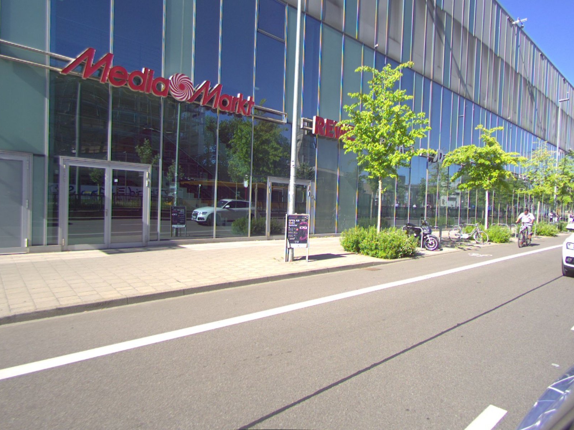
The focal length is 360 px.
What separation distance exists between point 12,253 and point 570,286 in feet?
41.1

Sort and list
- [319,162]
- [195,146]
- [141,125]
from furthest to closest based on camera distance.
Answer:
[319,162] > [195,146] > [141,125]

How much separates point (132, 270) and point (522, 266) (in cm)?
1047

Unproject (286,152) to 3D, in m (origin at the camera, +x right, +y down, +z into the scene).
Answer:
(-0.02, -2.84, 16.69)

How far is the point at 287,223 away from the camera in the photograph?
31.2ft

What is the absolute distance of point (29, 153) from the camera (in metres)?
8.59

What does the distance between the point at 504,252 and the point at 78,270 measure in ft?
46.6

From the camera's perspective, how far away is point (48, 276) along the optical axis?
655cm

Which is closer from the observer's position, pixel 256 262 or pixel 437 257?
pixel 256 262

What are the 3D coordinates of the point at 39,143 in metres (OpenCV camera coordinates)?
(-6.25, -1.74, 8.75)

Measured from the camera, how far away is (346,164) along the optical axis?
16.9 meters

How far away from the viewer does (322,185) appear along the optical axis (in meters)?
16.1

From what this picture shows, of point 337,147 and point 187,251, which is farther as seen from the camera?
point 337,147

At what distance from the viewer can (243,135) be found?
1765 centimetres

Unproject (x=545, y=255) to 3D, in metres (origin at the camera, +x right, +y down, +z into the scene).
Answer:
(9.24, 1.38, 13.13)

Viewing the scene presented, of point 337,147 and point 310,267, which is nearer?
point 310,267

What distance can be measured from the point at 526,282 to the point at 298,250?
5.89 meters

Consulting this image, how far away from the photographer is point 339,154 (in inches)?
650

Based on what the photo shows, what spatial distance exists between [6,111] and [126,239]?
5440 mm

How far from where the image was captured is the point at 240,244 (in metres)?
11.9

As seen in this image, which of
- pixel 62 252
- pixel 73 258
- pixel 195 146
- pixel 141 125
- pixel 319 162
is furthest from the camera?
pixel 319 162

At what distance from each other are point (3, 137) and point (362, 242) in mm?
10467

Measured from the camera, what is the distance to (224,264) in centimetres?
867
